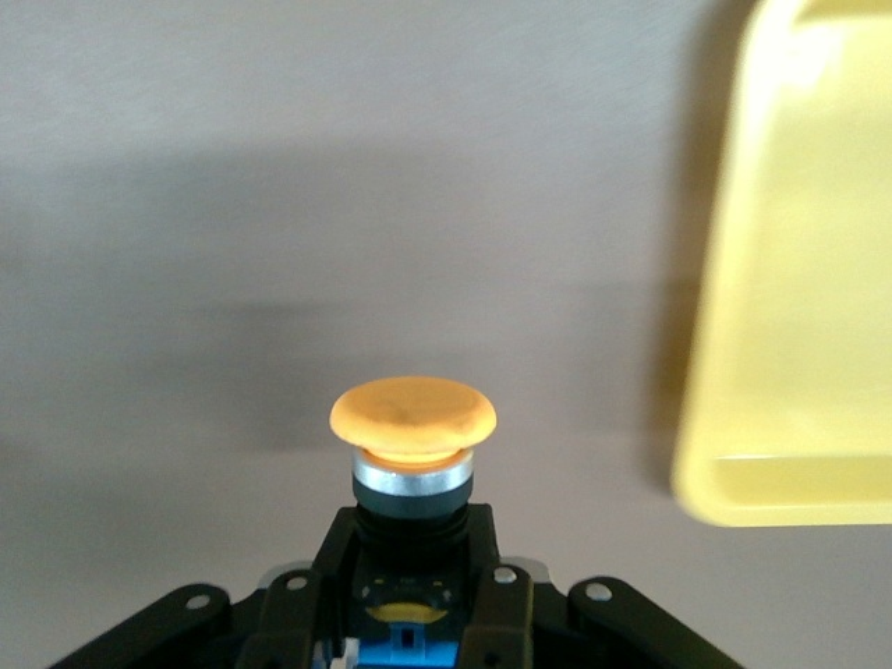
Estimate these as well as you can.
the yellow-orange cap span: 0.038 meters
lens-to-yellow tray distance: 0.299 meters
the yellow-orange cap distance from viewpoint: 0.121 meters
